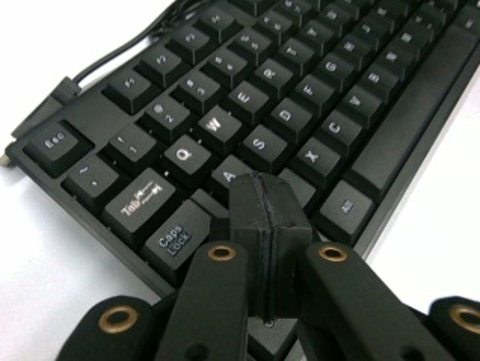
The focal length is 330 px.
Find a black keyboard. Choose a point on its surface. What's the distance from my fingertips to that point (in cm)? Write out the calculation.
Where the fingertips would meet: pixel (255, 201), depth ≈ 11.4 cm
Black keyboard: pixel (302, 89), depth ≈ 14.4 cm
Forward = object depth - fingertip depth = 14.4 - 11.4 = 3.0 cm
Right of the fingertips ≈ 2.3 cm
Down from the fingertips ≈ -4.7 cm
Total distance = sqrt(forward^2 + right^2 + down^2) = sqrt(3.0^2 + 2.3^2 + (-4.7)^2) = 6.0 cm
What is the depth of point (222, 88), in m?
0.142
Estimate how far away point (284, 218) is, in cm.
7.7
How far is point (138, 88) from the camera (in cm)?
13.5
